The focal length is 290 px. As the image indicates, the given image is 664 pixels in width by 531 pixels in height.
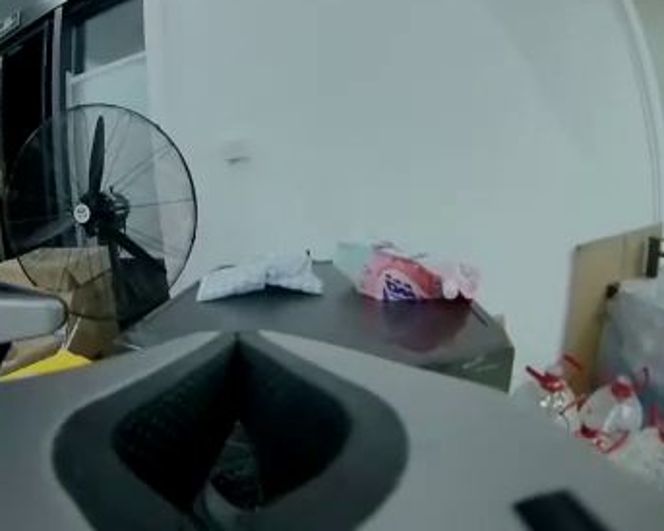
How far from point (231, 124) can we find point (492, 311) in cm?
130.6

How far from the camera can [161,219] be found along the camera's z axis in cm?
90.8

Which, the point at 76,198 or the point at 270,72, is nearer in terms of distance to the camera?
the point at 76,198

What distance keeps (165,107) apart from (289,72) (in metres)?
0.566

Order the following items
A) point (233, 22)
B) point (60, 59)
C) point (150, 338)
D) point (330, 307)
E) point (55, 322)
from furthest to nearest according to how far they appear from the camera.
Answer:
1. point (60, 59)
2. point (233, 22)
3. point (330, 307)
4. point (150, 338)
5. point (55, 322)

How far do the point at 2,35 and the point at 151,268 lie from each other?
104.19 inches

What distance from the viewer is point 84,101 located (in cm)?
121.7

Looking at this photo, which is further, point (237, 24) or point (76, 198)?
point (237, 24)

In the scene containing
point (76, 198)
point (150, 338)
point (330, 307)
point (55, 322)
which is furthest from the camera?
point (76, 198)

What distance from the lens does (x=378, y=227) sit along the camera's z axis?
3.774 feet

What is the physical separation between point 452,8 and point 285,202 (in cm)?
105.3

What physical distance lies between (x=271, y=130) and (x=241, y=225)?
405 mm

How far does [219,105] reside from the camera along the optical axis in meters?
0.995

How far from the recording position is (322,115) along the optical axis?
3.373 ft

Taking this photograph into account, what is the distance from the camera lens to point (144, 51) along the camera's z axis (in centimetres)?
117.5

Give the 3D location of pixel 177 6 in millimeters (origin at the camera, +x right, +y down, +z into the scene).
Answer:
(-617, -1142, 837)

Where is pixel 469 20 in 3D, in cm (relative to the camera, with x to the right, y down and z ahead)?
(63.7, -90.9, 94.1)

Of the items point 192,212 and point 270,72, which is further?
point 270,72

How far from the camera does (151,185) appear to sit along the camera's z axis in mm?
889

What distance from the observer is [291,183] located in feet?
3.596

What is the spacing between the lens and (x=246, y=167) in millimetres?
1073

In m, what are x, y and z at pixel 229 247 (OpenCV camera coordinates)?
(-0.415, -0.066, 1.161)

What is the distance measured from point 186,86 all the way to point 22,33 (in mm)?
1992
